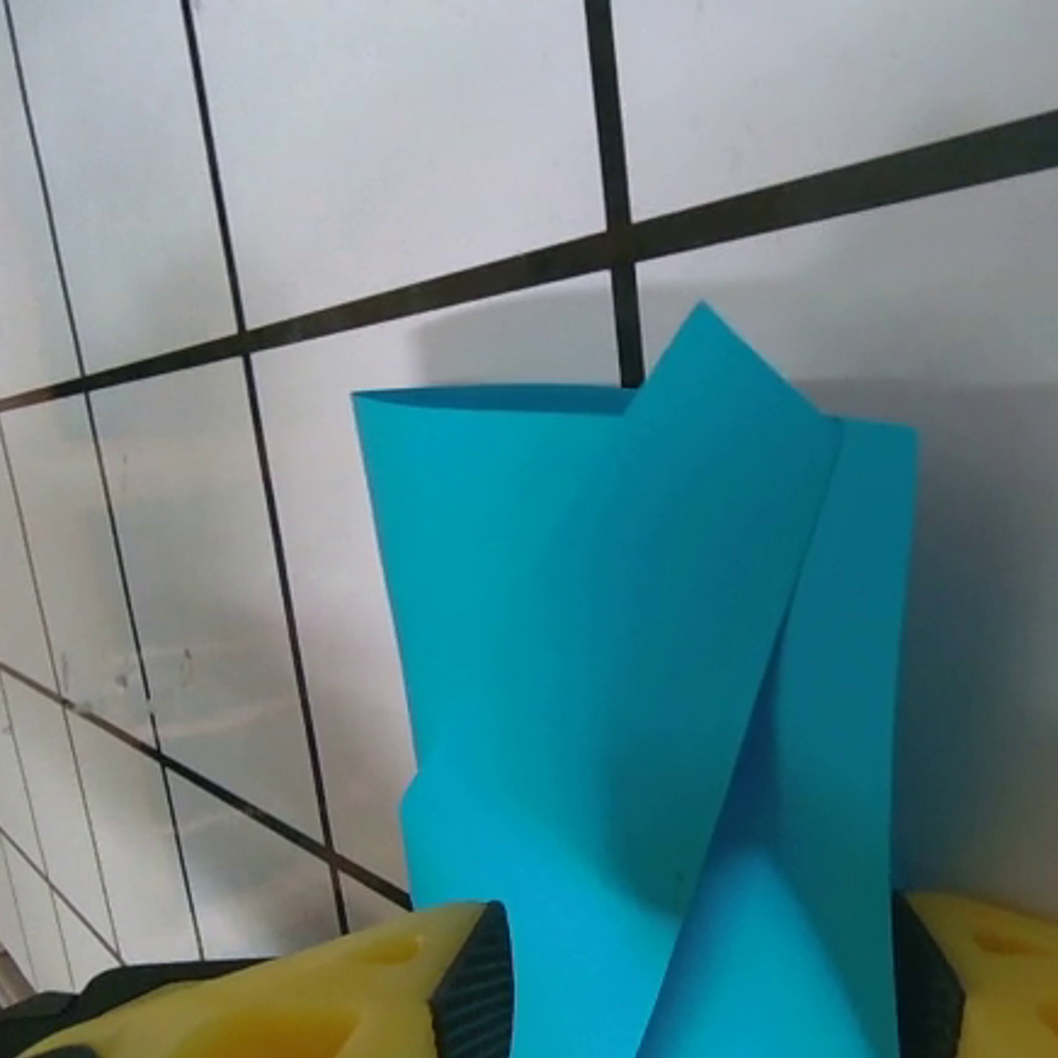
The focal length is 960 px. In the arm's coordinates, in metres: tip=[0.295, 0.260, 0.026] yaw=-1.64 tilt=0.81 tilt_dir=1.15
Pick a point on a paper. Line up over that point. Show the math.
Paper: pixel (629, 704)
Going straight down, the gripper lands at: (725, 928)
Error right in the image ≈ -0.011 m
Error up in the image ≈ 0.021 m
Image right, in the arm's axes = (cos(yaw), sin(yaw)) = (cos(-1.64), sin(-1.64)) = (-0.069, -0.998)
Image up, in the arm's axes = (-sin(yaw), cos(yaw)) = (0.998, -0.069)
Move = error right × image right + error up × image up = -0.011 × (-0.069, -0.998) + 0.021 × (0.998, -0.069) = (0.022, 0.010) m
Goal = tip + move = (0.295, 0.260) + (0.022, 0.010) = (0.317, 0.270) m
Distance to move = √(0.022² + 0.010²) = 0.024 m
Lined up before the move (within 0.02 m)? 0.024 ≥ 0.02, so no
